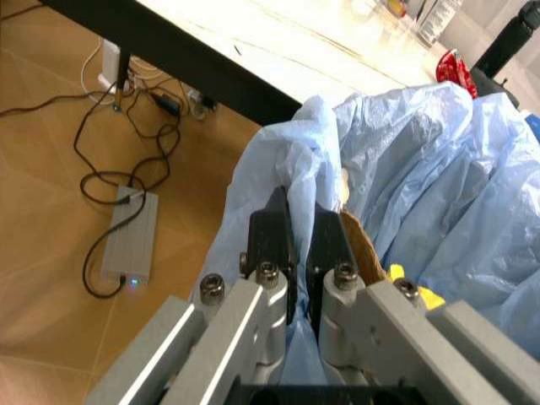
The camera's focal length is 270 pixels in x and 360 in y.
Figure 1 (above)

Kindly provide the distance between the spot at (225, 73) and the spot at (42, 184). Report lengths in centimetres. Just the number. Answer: 93.7
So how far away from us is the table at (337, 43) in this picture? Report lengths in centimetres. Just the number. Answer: 39.4
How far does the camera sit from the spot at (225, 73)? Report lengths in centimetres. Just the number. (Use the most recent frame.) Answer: 24.8
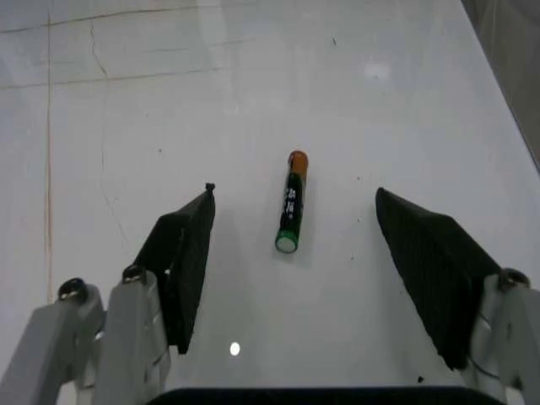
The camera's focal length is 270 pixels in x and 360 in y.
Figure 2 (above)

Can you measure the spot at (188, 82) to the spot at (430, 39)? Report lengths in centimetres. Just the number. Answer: 18.0
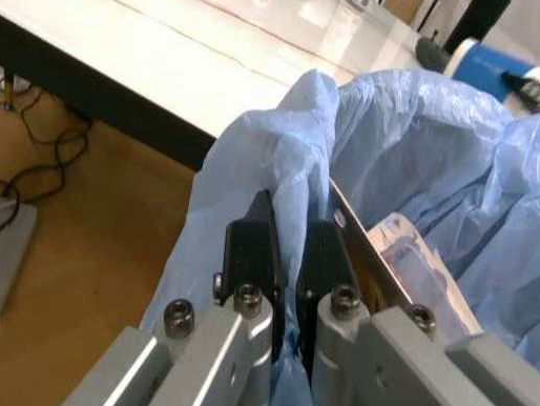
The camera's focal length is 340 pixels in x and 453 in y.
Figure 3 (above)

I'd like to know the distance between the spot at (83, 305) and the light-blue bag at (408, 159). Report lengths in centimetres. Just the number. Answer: 96.7
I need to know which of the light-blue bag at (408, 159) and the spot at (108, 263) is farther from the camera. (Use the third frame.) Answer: spot at (108, 263)
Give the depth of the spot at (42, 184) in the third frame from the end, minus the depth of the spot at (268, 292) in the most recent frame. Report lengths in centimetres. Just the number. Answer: 78.9
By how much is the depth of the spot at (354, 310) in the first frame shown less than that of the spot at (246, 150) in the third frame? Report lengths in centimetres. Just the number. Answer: 4.9
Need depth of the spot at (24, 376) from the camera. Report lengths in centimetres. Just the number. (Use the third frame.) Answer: 76.6
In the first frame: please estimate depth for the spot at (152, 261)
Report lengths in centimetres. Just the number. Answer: 92.8
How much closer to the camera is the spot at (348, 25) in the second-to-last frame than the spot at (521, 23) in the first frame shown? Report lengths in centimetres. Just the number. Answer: 66.4
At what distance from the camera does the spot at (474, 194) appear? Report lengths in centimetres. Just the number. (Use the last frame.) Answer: 20.4
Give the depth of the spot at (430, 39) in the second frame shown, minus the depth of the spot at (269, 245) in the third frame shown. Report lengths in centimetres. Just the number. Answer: 10.4
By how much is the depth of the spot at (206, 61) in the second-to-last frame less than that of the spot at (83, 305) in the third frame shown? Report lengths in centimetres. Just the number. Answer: 70.5
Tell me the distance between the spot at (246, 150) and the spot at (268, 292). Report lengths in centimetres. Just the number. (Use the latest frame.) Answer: 5.5
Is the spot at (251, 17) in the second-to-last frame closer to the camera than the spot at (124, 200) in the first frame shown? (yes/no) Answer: yes
